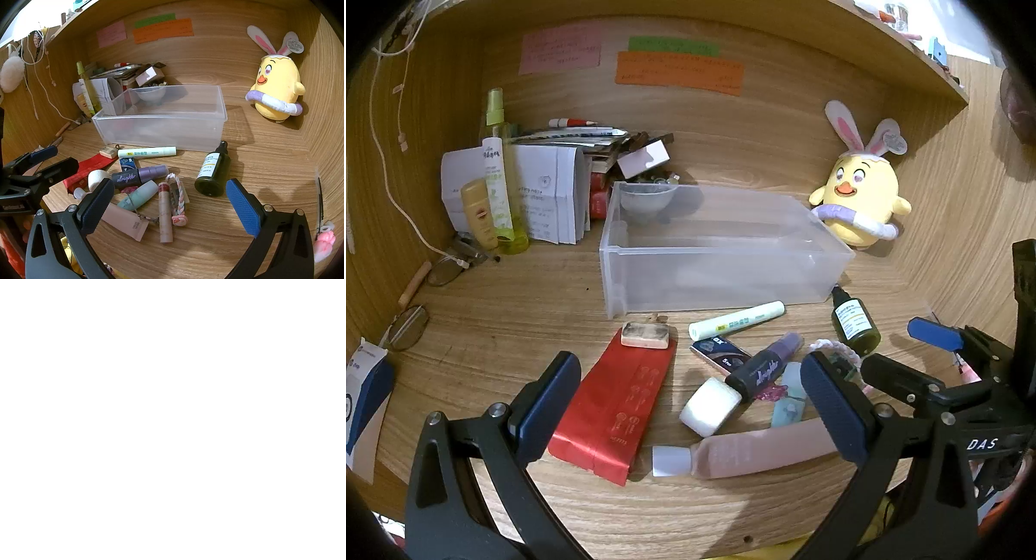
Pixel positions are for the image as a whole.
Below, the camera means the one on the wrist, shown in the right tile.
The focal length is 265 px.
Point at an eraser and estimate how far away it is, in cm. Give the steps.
Pixel: (645, 335)
Opposite edges: (621, 332), (670, 337)
Span in the image = √((670 - 621)² + (337 - 332)²) = 49 px
Physical span ≈ 4.2 cm
Depth = focal length · physical span / span in the image = 265 · 4.2 / 49 = 22.7 cm
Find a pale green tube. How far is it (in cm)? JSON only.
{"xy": [736, 321], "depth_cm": 23.2}
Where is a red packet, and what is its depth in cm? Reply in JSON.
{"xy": [613, 405], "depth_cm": 15.3}
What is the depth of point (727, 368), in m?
0.203
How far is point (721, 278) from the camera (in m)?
0.239
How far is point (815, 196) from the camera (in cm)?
47.7
